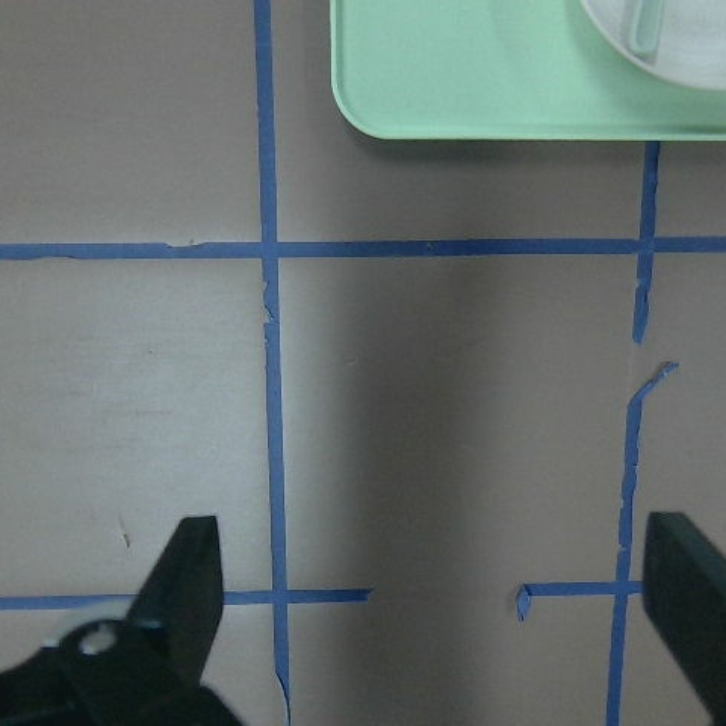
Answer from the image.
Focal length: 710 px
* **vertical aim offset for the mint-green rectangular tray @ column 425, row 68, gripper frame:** 15.4 cm up
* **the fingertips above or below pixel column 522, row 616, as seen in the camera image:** above
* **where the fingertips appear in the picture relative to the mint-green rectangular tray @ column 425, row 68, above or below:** below
